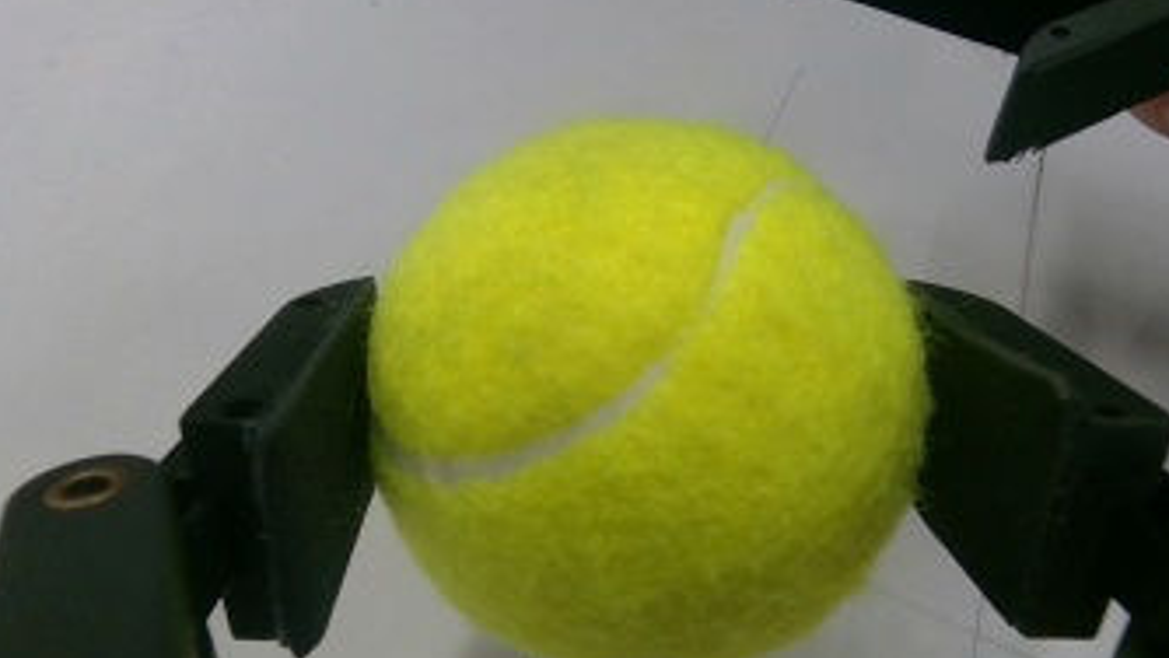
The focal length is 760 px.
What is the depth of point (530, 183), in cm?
6.6
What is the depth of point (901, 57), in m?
0.301
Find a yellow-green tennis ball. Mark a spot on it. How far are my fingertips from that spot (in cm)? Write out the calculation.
Where the fingertips would meet: pixel (617, 366), depth ≈ 10.8 cm
Yellow-green tennis ball: pixel (649, 390), depth ≈ 5.9 cm
Forward = object depth - fingertip depth = 5.9 - 10.8 = -4.9 cm
Right of the fingertips ≈ 0.0 cm
Down from the fingertips ≈ 0.4 cm
Distance = sqrt(forward^2 + right^2 + down^2) = sqrt((-4.9)^2 + 0.0^2 + 0.4^2) = 4.9 cm
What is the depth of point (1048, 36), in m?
0.140
